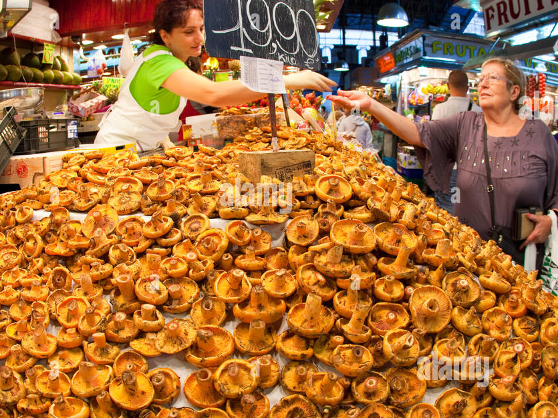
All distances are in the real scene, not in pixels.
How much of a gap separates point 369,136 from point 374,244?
318 inches

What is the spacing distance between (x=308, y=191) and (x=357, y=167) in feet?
1.00

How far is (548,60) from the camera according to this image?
1412cm

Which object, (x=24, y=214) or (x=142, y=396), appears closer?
(x=142, y=396)

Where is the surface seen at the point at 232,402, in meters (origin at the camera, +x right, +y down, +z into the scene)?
(-0.12, 0.50, 1.14)

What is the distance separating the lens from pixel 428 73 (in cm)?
1424

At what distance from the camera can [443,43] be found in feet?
51.2

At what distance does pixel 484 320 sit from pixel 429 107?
932 cm

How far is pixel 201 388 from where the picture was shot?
1.14m

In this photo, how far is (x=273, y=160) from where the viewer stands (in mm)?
1681

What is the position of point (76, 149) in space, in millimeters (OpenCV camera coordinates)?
(-1176, -341, 2577)

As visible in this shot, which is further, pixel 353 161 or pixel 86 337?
pixel 353 161

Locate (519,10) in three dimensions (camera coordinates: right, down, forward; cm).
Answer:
(260, -215, 514)

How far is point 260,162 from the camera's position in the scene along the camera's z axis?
1653 millimetres

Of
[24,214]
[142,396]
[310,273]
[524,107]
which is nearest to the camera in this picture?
[142,396]

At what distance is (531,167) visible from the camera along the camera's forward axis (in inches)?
107

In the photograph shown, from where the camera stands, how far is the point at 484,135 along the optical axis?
111 inches

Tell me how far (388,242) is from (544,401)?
59cm

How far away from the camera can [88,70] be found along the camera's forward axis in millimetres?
8469

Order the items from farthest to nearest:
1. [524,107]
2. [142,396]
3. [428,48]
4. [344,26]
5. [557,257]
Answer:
[344,26] → [428,48] → [524,107] → [557,257] → [142,396]

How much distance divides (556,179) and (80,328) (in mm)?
2748

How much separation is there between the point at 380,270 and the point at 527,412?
53cm

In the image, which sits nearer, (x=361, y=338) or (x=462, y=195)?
(x=361, y=338)
